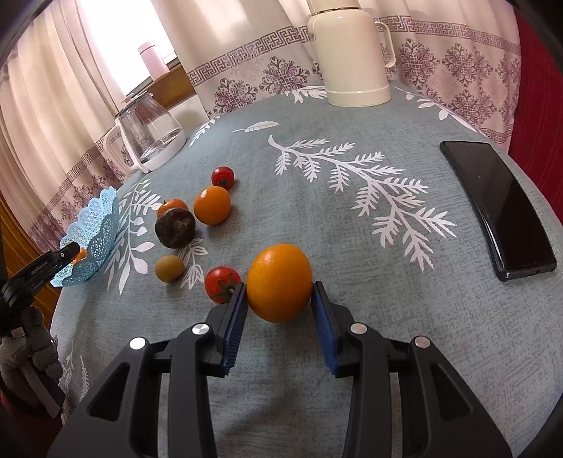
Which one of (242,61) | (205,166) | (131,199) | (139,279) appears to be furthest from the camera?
(242,61)

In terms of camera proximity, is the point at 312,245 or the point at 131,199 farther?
the point at 131,199

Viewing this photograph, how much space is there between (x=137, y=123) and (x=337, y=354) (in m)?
0.582

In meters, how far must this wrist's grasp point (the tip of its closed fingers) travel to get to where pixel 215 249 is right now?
0.089

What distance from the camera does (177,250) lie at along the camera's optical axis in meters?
0.214

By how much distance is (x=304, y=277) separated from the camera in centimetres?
11.1

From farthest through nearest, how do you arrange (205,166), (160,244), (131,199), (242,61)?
(242,61) → (131,199) → (205,166) → (160,244)

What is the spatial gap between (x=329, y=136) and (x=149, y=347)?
27.9 centimetres

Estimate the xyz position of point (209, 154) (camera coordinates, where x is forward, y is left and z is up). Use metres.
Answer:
(0.348, 0.123, 0.136)

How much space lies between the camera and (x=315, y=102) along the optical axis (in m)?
0.379

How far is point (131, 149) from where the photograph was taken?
0.412 meters

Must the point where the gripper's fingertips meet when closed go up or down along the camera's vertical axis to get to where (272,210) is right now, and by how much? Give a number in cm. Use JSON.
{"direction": "up", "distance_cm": 5.6}

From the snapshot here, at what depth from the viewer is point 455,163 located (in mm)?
151

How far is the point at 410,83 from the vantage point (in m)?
0.404

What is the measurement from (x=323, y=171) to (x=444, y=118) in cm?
21.0

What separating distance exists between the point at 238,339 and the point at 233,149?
30.3cm

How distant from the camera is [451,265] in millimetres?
107

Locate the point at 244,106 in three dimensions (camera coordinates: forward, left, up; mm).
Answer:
(512, 96, 340)

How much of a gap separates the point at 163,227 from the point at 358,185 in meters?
0.189

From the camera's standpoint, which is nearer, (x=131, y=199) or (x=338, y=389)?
(x=338, y=389)

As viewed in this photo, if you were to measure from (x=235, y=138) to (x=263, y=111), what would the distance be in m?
0.127

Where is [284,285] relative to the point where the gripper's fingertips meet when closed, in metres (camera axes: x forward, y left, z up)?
(-0.025, -0.001, 0.011)

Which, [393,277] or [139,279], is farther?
[139,279]

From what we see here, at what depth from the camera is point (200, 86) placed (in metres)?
0.471

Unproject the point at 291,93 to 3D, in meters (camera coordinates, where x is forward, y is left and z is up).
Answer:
(0.440, -0.028, 0.331)

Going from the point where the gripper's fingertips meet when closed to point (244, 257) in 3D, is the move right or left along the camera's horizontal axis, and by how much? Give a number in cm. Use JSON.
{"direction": "left", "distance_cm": 3.0}

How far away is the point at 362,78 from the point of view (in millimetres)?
272
